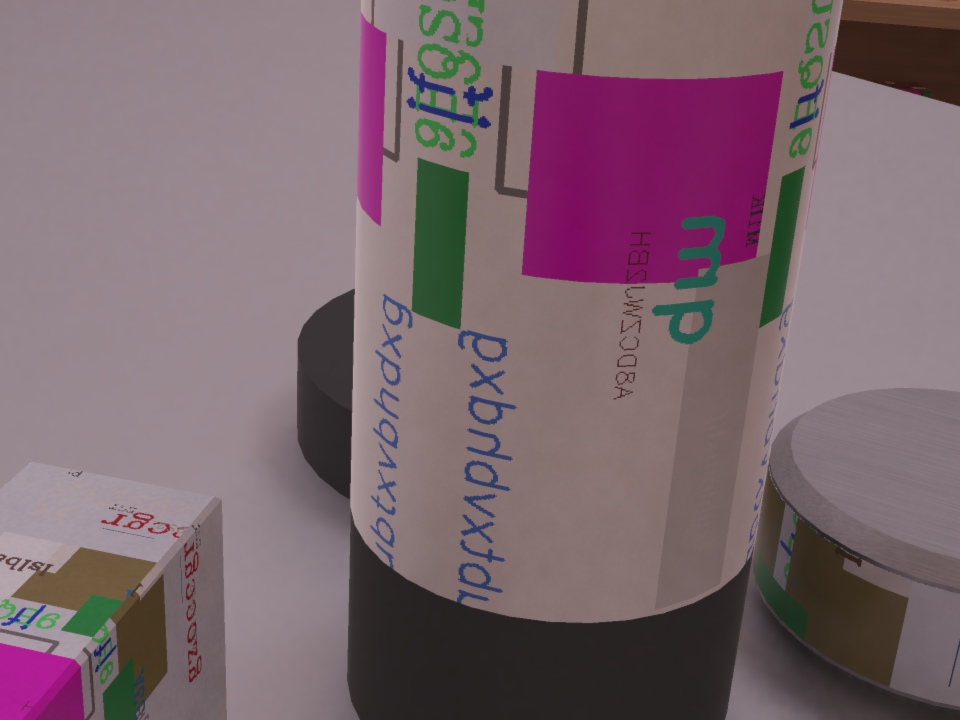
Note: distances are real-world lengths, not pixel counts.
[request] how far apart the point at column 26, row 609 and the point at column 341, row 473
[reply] ~16.7 centimeters.
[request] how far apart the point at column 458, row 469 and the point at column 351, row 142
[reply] ~39.9 centimeters.
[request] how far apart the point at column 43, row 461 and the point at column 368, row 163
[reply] ~16.4 centimeters.
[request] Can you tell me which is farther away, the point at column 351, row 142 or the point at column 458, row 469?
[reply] The point at column 351, row 142.
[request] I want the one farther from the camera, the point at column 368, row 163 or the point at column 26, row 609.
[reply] The point at column 368, row 163.
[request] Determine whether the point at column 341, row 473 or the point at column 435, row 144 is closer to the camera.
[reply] The point at column 435, row 144.
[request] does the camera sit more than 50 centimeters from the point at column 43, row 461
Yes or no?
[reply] No.
